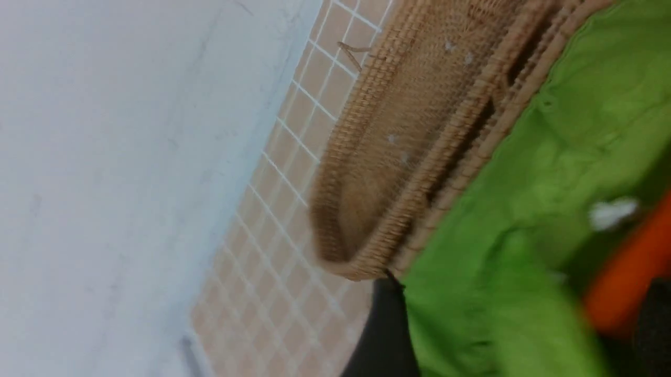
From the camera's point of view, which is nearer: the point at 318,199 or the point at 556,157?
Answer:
point at 556,157
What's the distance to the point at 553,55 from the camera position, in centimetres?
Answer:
18.5
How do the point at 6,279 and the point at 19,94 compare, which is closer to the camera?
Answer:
point at 19,94
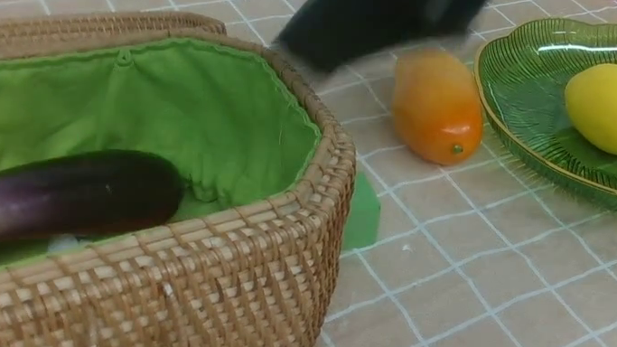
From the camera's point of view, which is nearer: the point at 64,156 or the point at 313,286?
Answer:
point at 313,286
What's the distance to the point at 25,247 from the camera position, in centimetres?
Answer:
43.9
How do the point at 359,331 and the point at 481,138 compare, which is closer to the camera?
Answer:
point at 359,331
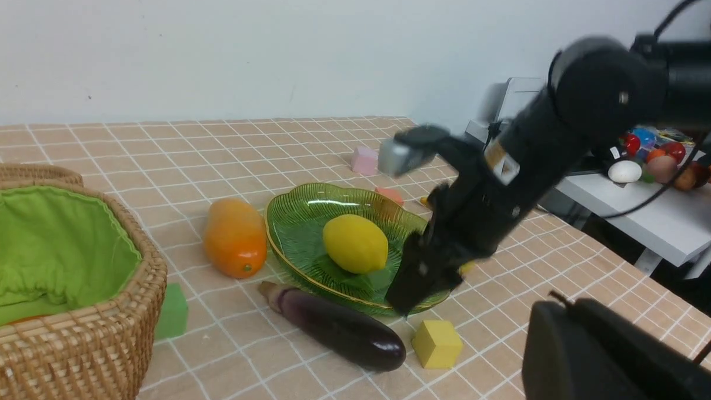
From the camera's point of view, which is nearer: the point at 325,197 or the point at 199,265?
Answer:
point at 199,265
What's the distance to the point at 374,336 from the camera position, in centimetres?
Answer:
49.8
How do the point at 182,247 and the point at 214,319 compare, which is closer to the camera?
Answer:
point at 214,319
